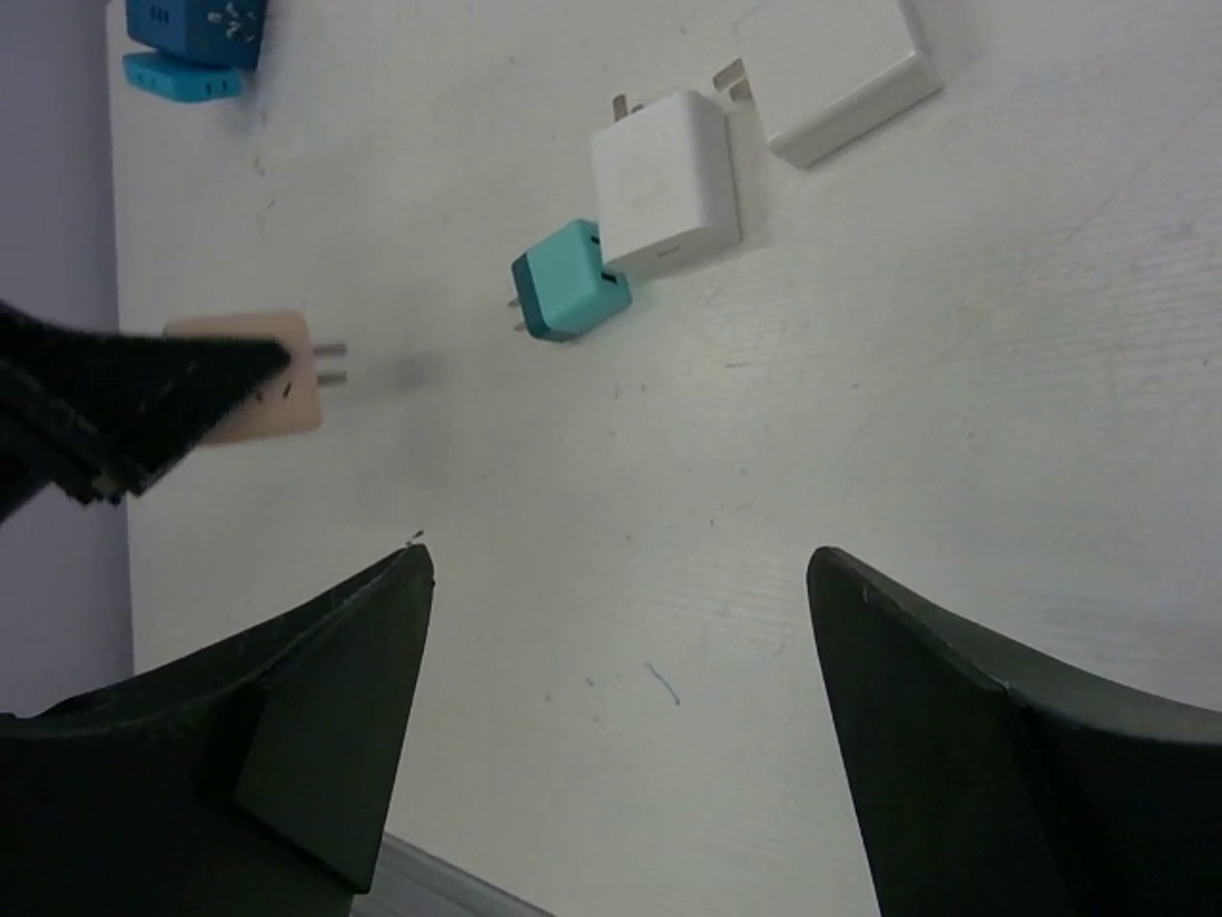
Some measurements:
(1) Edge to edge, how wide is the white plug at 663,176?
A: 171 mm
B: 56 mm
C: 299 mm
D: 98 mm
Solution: B
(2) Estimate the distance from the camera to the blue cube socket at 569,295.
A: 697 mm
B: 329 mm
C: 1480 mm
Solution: B
